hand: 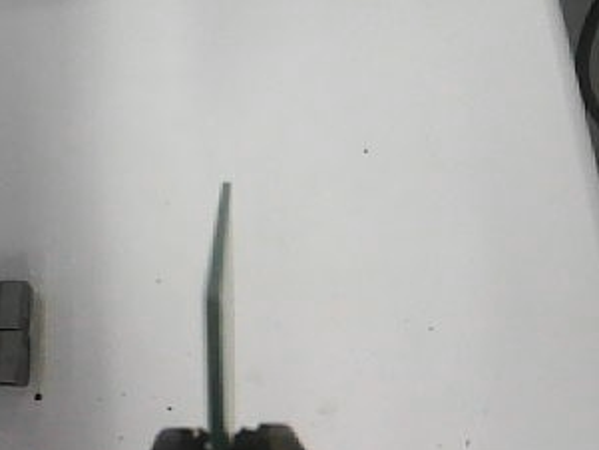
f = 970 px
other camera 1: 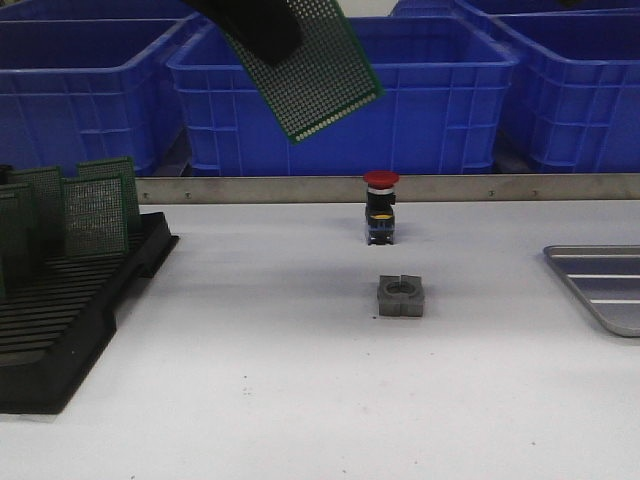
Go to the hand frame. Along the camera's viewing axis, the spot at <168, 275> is 35.7 cm out.
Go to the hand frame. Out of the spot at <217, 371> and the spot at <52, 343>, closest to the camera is the spot at <217, 371>.
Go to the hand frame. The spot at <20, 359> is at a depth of 33.5 cm.
